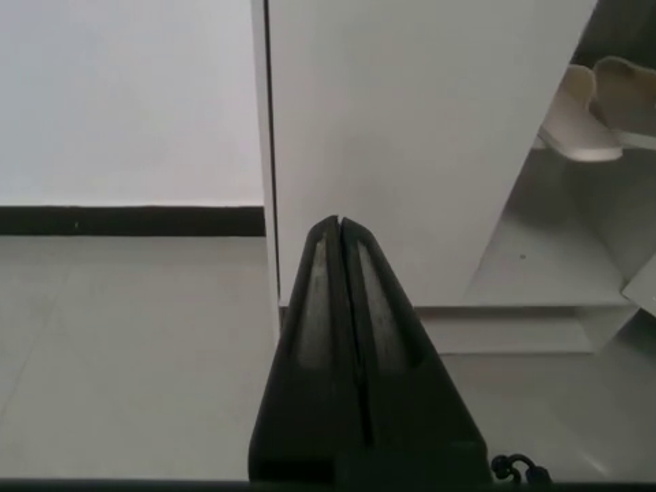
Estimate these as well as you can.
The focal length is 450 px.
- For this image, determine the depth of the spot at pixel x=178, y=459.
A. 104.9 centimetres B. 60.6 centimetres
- B
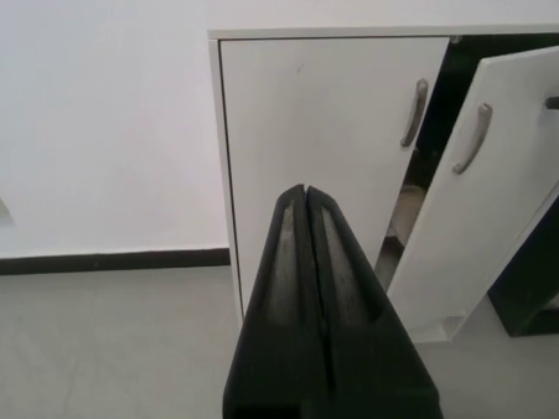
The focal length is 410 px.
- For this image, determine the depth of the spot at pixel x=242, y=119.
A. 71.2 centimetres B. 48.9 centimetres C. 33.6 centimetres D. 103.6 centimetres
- B
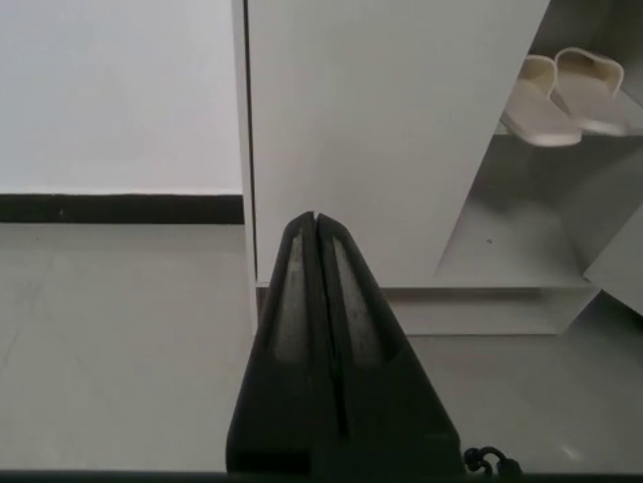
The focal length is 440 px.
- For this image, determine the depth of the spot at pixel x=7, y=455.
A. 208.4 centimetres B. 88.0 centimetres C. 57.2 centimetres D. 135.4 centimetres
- C
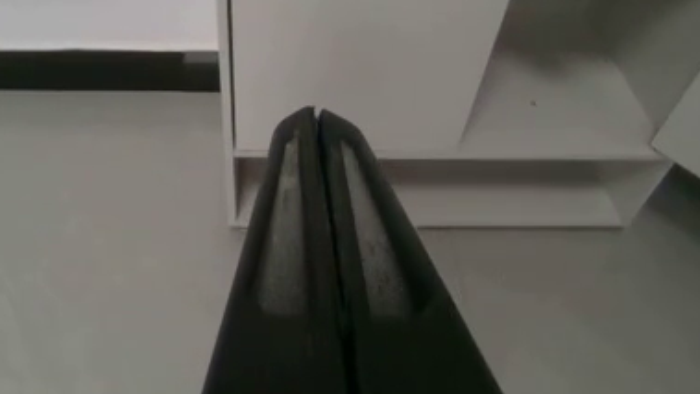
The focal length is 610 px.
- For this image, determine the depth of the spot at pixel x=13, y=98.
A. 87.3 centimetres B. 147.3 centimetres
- A
